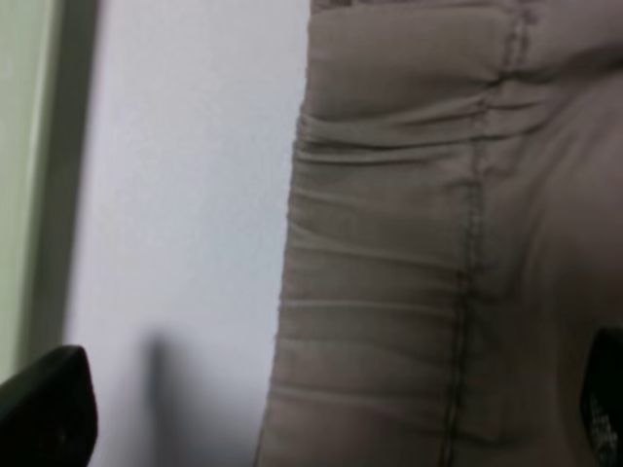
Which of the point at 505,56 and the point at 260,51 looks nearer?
the point at 505,56

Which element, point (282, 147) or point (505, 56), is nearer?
point (505, 56)

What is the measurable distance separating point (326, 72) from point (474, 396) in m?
0.07

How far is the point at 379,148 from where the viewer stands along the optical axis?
0.12 metres

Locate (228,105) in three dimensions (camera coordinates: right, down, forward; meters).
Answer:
(-0.022, -0.033, 0.150)

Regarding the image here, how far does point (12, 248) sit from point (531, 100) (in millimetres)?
122

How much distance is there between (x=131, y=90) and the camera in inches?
5.73

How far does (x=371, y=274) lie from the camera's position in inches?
4.90

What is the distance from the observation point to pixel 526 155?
13.4 centimetres

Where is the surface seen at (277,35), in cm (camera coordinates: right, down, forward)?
(-1.0, -5.1, 14.9)

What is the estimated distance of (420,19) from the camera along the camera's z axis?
114 millimetres

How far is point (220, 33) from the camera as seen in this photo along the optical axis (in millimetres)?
149

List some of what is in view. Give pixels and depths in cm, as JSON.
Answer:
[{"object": "waistband", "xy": [388, 243], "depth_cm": 12.4}, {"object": "green strip", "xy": [20, 146], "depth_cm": 13.7}]

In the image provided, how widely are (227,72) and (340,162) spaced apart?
0.05 metres

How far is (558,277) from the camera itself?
0.447ft

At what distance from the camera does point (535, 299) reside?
134 mm

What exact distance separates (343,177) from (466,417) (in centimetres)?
5.8
